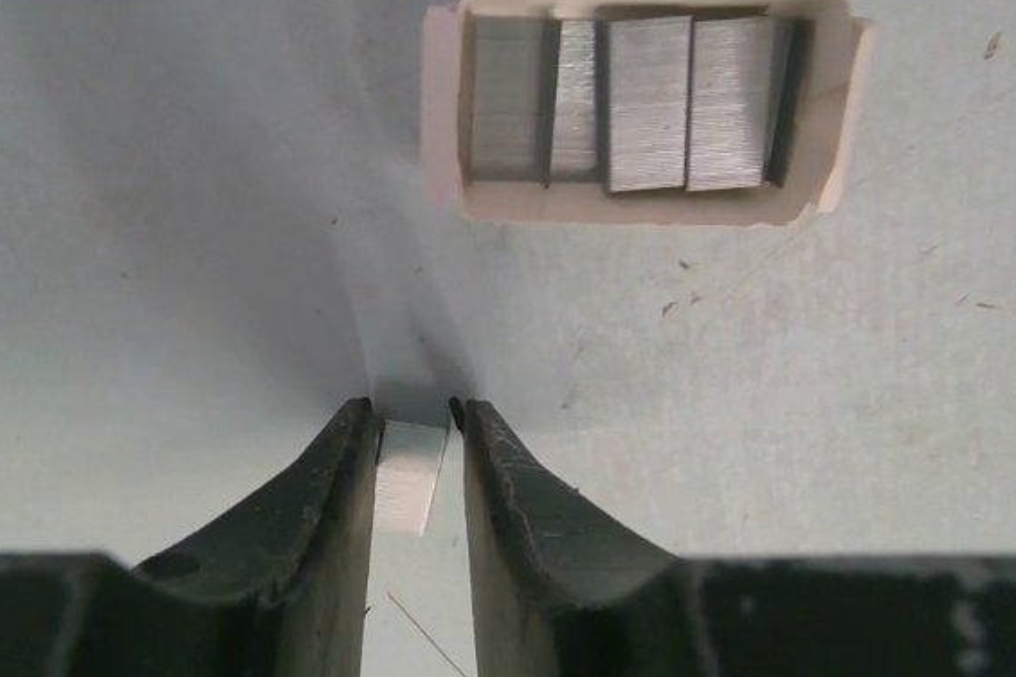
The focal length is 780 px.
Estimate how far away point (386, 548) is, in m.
0.167
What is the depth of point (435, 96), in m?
0.113
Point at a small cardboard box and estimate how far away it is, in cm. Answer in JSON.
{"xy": [498, 202], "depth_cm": 12.6}
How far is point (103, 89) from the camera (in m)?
0.127
